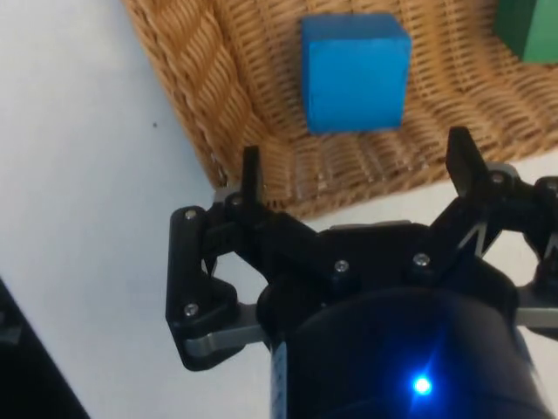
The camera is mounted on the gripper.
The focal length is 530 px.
please estimate depth for pixel (147, 298)
Report lengths in mm. A rough figure will do. About 449 mm from the camera.
Check whether the camera can see a shallow wicker basket. yes
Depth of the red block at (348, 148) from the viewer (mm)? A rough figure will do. No red block in view, so I can't say.
How far is the green block from me, looking through this camera (mm)? A rough figure will do. That's 262 mm.
Looking at this photo, what's the depth of the blue block (mm)? A rough figure will do. Roughly 266 mm from the viewpoint.
